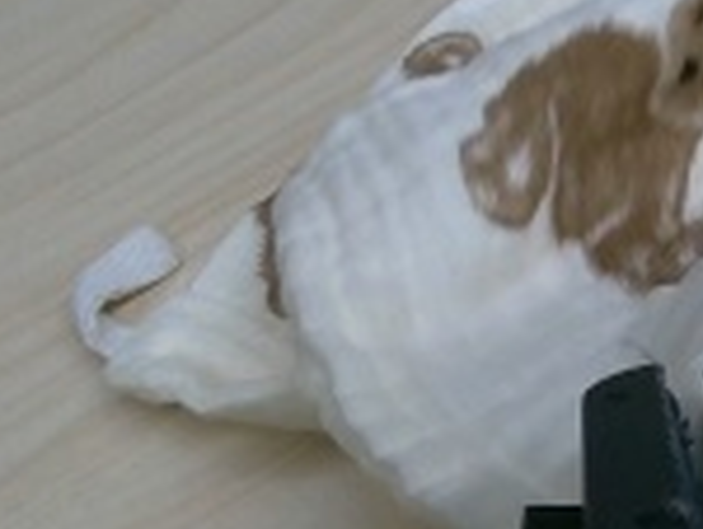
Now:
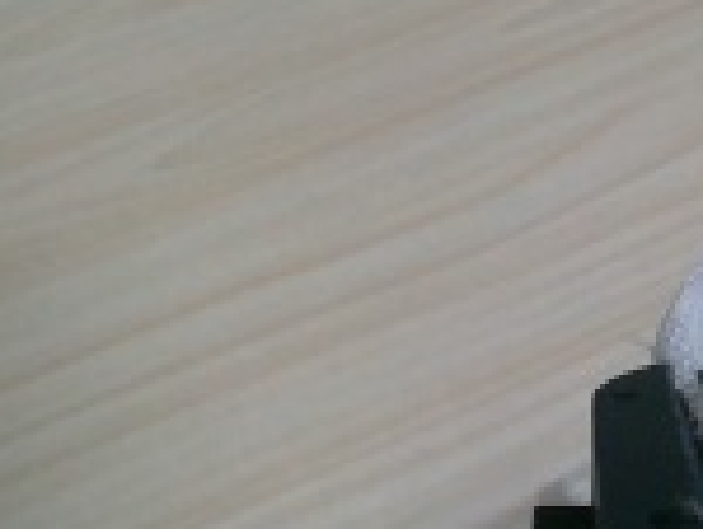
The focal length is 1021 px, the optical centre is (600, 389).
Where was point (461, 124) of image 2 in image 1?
[14, 12]
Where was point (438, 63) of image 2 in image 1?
out of view
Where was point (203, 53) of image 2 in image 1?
out of view
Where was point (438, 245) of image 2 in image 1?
out of view
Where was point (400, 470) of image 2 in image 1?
out of view
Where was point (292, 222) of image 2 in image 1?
out of view
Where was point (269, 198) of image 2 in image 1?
out of view
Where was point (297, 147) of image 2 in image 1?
out of view
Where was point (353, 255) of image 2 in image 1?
out of view
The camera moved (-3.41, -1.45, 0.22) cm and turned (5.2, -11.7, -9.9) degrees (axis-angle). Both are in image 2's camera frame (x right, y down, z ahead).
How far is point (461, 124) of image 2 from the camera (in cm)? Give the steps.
Match in image 1: (14, 12)
Lens distortion: small
Without the rotation = (14, 12) rotated by (-5.2, 11.7, 9.9) degrees = (333, 73)
Shift in x = 333 - 461 = -128 px
Pixels from centre = 333 - 600 = -267 px
Depth = (focal length * move right - pixels from centre * move ahead) / shift = (1021 * (-3.41) - (-267) * 0.22) / (-128) = (-3481.61 - (-58.74)) / (-128) = -3422.87 / (-128) = 26.7 cm
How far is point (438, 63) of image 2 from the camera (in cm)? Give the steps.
Match in image 1: out of view, so can't triangulate
Depth by eye ~ 27.4 cm
